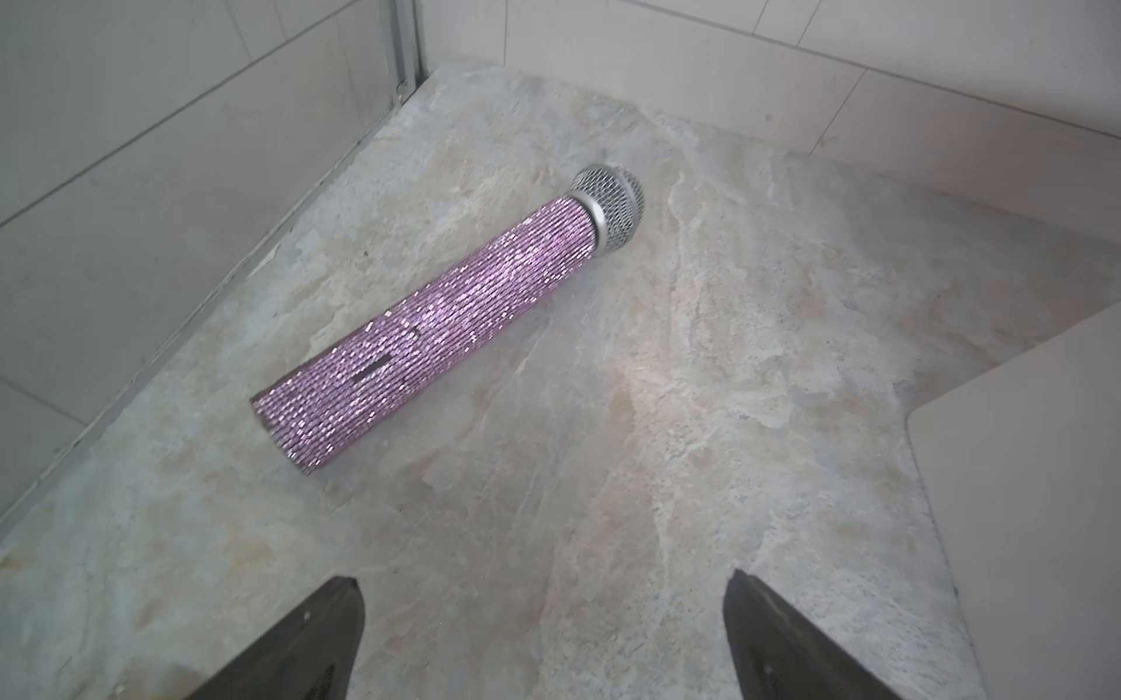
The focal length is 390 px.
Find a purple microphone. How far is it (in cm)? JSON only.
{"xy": [356, 382], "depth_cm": 15.8}
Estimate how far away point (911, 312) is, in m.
0.274
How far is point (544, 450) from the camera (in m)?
0.189
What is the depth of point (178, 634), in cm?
13.7
